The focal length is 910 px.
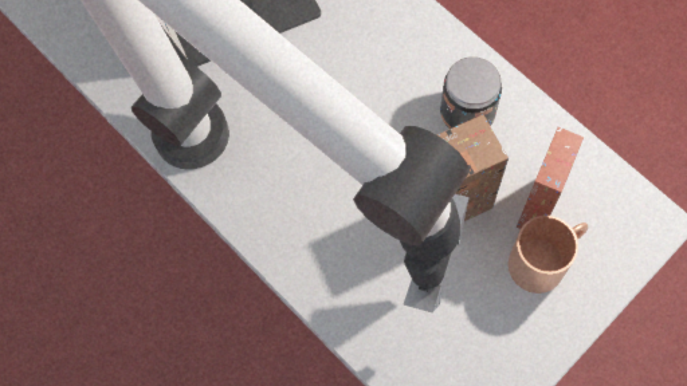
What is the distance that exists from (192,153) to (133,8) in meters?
0.328

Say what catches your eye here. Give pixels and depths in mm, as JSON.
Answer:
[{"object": "mug", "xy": [544, 252], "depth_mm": 1322}, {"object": "jar", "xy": [470, 91], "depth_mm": 1308}, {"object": "box", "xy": [552, 176], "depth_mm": 1172}]

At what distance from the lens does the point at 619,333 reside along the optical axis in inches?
75.48

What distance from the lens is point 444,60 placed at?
1.448 m

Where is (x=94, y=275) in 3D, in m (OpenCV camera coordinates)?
(-0.529, 0.175, 2.015)

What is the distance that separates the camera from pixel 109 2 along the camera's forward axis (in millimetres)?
1052

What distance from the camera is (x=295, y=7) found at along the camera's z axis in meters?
1.481

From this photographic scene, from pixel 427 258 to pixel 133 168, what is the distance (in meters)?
1.201

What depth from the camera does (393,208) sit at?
2.947ft

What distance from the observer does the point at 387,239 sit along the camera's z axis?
1344mm

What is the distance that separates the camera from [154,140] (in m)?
1.379

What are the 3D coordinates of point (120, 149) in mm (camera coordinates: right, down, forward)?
(-505, -100, 2120)

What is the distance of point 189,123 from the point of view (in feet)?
4.212
